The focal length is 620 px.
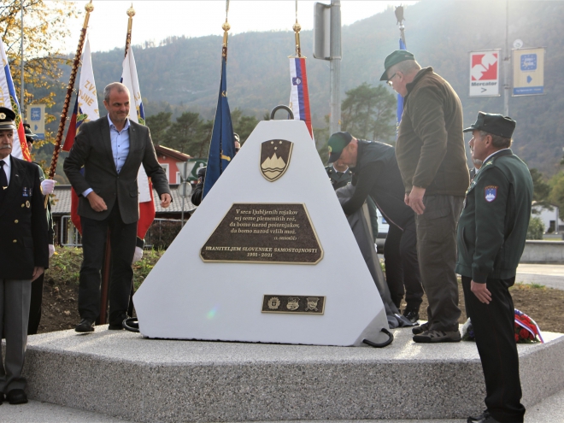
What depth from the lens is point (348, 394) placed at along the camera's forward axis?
11.1 ft

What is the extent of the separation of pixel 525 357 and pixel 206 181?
4.58 meters

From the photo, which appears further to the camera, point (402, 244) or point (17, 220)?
point (402, 244)

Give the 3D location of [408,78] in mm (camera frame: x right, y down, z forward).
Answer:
(869, -913, 4273)

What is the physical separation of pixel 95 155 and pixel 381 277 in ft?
8.17

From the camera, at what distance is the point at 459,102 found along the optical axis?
4293 millimetres

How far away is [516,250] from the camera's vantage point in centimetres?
316

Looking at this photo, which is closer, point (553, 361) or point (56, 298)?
point (553, 361)

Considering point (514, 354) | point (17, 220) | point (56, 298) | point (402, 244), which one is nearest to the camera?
point (514, 354)

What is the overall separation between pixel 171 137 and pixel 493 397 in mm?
48470

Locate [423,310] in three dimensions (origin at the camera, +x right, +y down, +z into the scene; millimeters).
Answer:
(1808, 1267, 7980)

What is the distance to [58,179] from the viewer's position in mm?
74562

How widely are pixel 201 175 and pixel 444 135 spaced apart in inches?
176

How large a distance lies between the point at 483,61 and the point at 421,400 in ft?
80.7

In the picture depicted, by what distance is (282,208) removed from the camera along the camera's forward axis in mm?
4355

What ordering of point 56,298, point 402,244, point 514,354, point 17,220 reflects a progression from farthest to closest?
1. point 56,298
2. point 402,244
3. point 17,220
4. point 514,354

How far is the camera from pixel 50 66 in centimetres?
2147

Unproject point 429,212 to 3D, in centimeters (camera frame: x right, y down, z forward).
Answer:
(96, 1, 408)

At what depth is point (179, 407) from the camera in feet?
10.7

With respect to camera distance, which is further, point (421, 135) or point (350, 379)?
point (421, 135)

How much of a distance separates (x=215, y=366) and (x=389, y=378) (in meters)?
0.95

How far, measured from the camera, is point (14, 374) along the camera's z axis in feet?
12.4

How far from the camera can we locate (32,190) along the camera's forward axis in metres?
4.01
